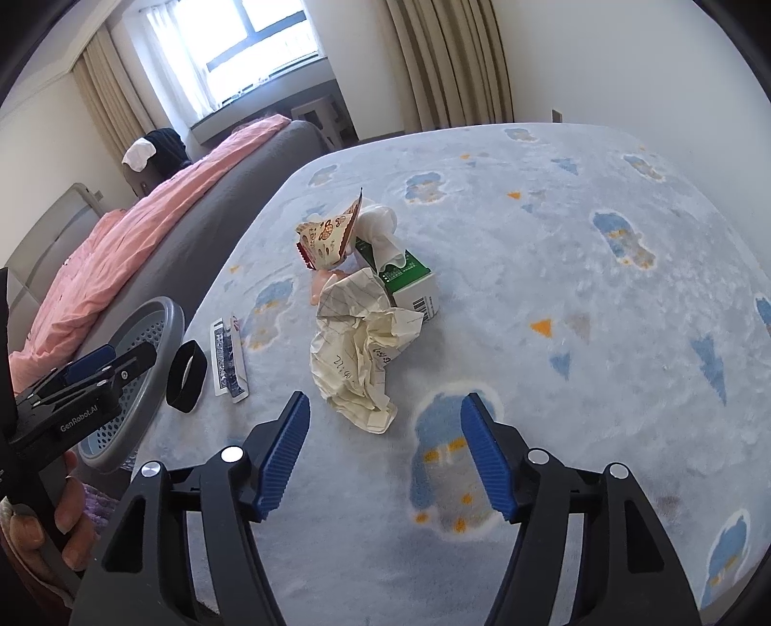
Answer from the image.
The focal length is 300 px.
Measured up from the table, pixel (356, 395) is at 0.016 metres.
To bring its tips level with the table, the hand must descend 0.042 metres.
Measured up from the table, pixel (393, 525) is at 0.000 metres.
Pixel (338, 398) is 0.018 metres above the table.
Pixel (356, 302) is 0.046 metres above the table.
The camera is 0.161 metres above the table.
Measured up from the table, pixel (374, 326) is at 0.038 metres.
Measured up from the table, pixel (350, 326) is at 0.036 metres.
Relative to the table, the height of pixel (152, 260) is 0.023 metres.
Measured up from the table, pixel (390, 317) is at 0.043 metres.
